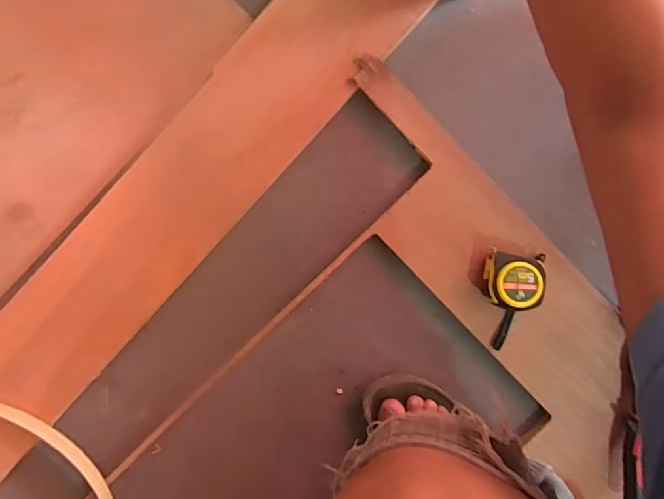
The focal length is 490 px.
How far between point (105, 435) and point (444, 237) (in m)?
0.478

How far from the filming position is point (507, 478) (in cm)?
24.5

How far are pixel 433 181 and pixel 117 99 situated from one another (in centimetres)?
39.4

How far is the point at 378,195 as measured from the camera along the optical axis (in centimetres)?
58.9

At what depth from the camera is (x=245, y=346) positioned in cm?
60.4

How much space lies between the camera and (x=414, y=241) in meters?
0.587

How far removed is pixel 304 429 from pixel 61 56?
552mm

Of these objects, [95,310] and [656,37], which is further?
[95,310]

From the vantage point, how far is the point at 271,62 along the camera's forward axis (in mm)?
560

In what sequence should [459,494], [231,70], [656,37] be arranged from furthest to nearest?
1. [231,70]
2. [656,37]
3. [459,494]

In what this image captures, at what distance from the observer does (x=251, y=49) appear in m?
0.557

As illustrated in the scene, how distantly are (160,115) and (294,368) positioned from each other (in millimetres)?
350

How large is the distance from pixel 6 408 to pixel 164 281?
234 mm

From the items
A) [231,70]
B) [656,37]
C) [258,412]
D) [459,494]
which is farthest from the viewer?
[258,412]

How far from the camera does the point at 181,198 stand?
0.580m

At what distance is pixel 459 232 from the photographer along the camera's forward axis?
588mm

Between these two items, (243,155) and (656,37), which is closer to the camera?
(656,37)

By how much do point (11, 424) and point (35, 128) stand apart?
0.354 meters

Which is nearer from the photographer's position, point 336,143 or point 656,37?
point 656,37

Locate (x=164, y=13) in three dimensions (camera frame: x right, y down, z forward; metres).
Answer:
(-0.203, -0.286, 0.577)

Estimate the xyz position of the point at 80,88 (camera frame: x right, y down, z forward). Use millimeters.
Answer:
(-307, -197, 581)

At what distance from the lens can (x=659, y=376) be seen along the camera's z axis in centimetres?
20.3

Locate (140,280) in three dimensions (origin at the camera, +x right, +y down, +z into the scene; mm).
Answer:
(-231, 37, 582)
